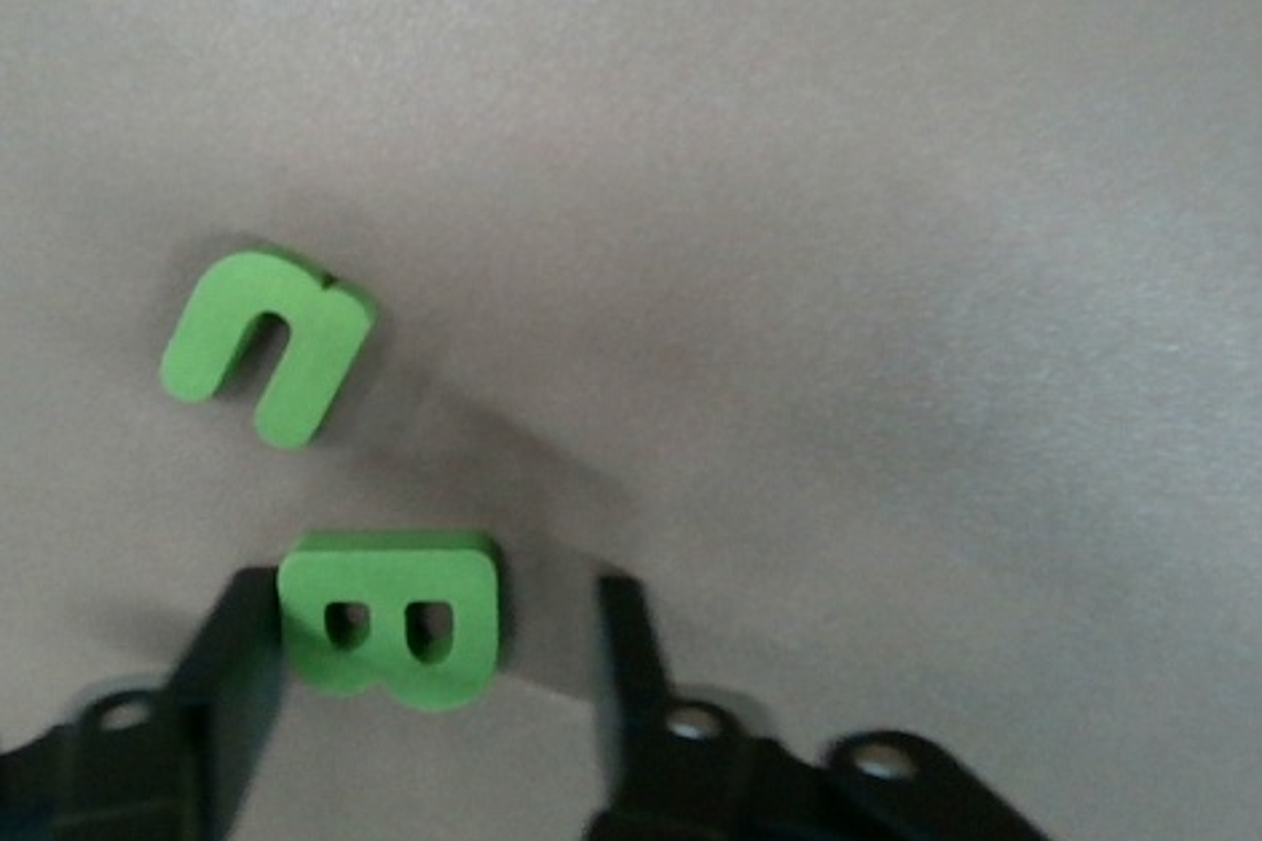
How broad is the green letter @ <395, 609>, in cm? Digits only. -> 3.1
